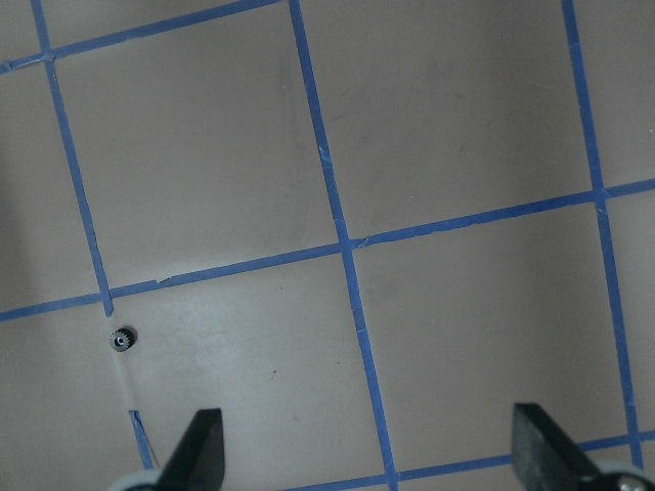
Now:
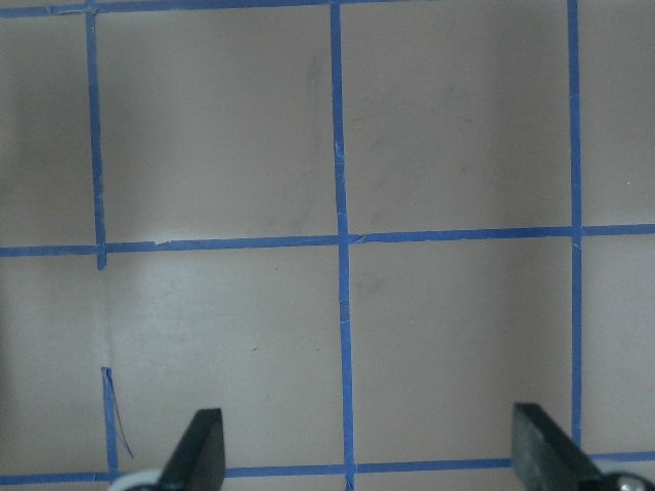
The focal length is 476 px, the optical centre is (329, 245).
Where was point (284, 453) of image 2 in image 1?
[322, 471]
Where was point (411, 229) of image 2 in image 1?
[416, 223]
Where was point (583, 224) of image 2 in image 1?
[606, 186]
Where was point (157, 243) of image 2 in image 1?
[158, 281]
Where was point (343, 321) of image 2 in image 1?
[360, 330]
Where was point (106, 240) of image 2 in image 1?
[109, 286]
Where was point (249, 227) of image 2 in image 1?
[246, 250]
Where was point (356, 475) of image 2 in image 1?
[400, 483]
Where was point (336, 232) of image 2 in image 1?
[336, 240]
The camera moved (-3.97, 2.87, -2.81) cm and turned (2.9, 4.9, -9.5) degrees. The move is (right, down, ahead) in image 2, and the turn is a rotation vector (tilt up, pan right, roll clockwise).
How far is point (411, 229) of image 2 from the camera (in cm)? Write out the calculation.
Same point in image 1: (416, 223)
Lens distortion: small
Corrected for the turn = (416, 223) rotated by (-2.9, -4.9, 9.5) degrees = (375, 258)
Parallax in x = 375 − 411 = -36 px
Pixels from centre = 375 − 329 = 46 px
Depth = (focal length × move right − pixels from centre × move ahead) / parallax = (476 × (-3.97) − 46 × (-2.81)) / (-36) = (-1889.72 − (-129.26)) / (-36) = -1760.46 / (-36) = 48.9 cm
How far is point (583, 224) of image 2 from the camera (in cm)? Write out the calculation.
Same point in image 1: (606, 186)
Lens distortion: small
Corrected for the turn = (606, 186) rotated by (-2.9, -4.9, 9.5) degrees = (557, 253)
Parallax in y = 253 − 224 = 29 px
Pixels from centre = 253 − 245 = 8 px
Depth = (focal length × move down − pixels from centre × move ahead) / parallax = (476 × 2.87 − 8 × (-2.81)) / 29 = (1366.12 − (-22.48)) / 29 = 1388.6 / 29 = 47.9 cm
